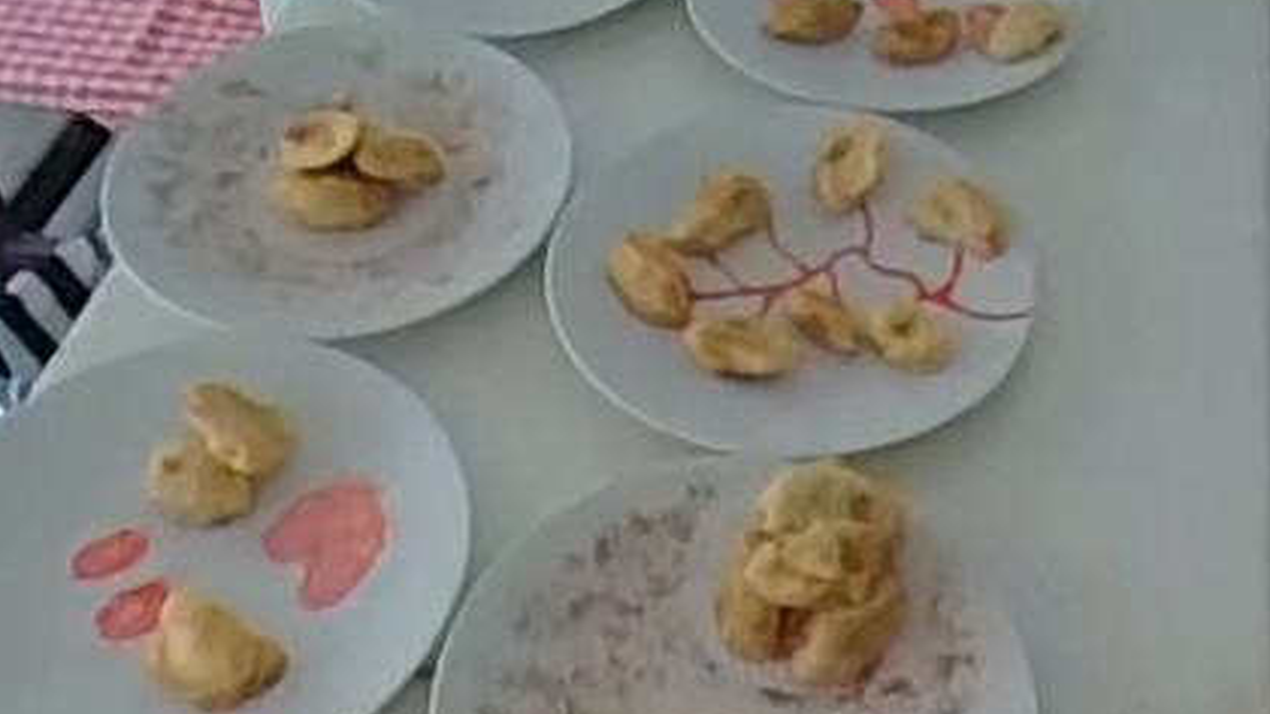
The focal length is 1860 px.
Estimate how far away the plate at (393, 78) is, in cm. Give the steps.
Edges: (105, 180), (573, 180)
Actual size ≈ 20.8 cm
Size in the image = 573 − 105 = 468 px
Depth = focal length × actual size / size in the image = 1860 × 20.8 / 468 = 82.7 cm
